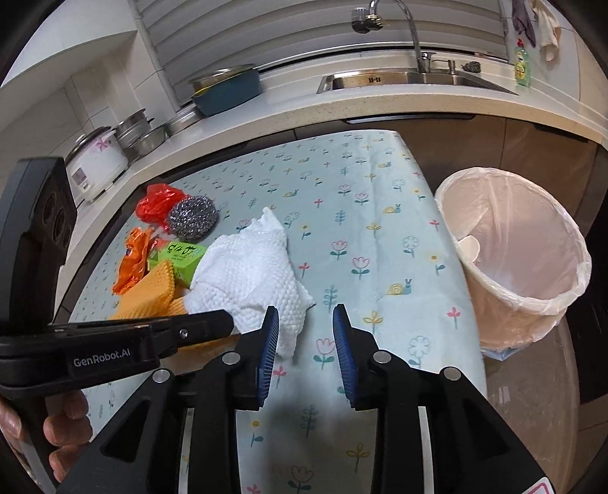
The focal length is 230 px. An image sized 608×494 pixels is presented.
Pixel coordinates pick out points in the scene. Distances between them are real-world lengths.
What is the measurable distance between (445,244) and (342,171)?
17.8 cm

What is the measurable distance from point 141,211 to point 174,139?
19.59 inches

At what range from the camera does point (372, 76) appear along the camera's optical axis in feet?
2.202

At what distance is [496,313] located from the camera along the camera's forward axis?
0.565 feet

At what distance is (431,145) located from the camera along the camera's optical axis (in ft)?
1.394

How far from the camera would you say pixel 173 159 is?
19.56 inches

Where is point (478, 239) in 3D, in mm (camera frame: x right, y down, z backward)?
(316, -29, -347)

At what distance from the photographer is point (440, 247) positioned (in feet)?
0.611

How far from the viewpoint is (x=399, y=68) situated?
653 mm

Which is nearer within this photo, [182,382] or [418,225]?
[182,382]

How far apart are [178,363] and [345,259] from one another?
7.27 inches

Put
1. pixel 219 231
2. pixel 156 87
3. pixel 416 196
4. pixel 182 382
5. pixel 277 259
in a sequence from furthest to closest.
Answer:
pixel 156 87
pixel 219 231
pixel 416 196
pixel 277 259
pixel 182 382

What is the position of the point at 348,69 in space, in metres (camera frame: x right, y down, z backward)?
(0.170, -0.742, -0.710)

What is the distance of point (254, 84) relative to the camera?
0.676 metres

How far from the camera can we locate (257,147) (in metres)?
0.475

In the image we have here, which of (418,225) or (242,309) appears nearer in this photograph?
(242,309)

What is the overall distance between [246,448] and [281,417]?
0.125ft

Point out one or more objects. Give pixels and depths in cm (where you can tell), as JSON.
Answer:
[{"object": "white cup", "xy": [469, 247], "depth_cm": 32.7}, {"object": "pale bag", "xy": [513, 266]}, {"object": "towel", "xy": [247, 277], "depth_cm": 16.7}]
